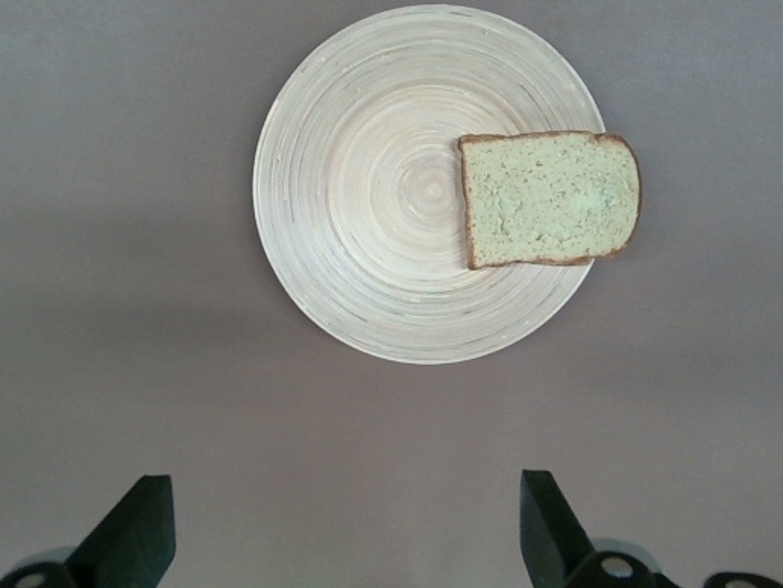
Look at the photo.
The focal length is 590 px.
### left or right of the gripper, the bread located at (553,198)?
right

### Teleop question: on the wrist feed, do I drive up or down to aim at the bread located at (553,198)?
up

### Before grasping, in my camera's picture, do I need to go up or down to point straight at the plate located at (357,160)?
up

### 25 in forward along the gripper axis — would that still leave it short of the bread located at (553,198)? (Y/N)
N.

